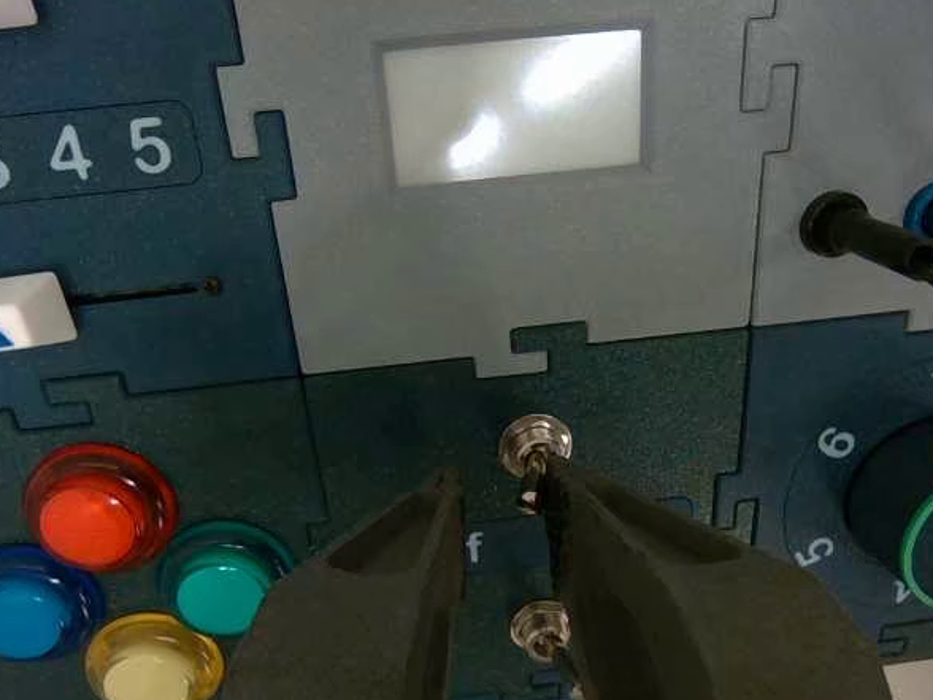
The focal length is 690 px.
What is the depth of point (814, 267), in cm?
15.0
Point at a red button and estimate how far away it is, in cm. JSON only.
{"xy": [100, 503], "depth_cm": 14.8}
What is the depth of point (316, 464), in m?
0.16
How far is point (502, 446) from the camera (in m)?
0.16
